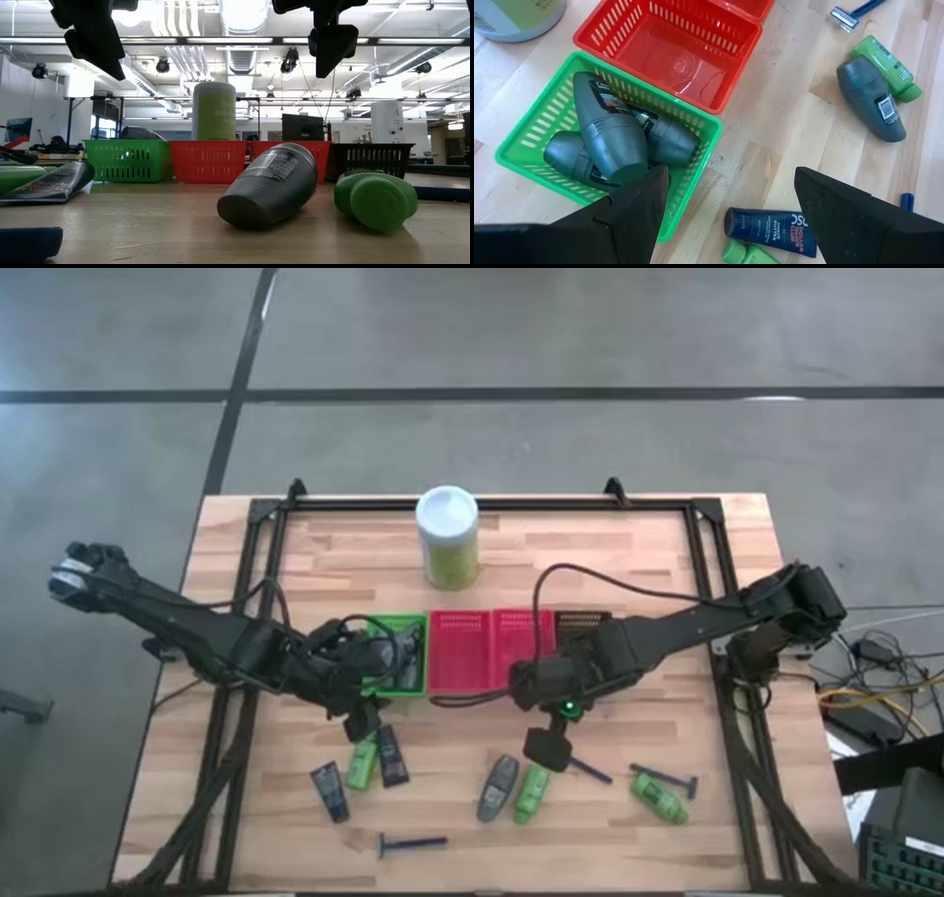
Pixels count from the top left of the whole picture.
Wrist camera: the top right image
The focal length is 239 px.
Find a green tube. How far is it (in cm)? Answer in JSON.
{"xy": [889, 65], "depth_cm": 29.3}
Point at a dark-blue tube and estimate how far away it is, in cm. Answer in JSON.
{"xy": [772, 229], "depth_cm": 23.1}
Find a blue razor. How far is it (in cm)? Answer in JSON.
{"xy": [852, 13], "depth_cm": 33.1}
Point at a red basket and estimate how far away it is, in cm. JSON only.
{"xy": [673, 54], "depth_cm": 28.4}
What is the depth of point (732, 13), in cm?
24.9
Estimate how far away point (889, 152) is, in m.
0.292
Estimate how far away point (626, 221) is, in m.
0.065
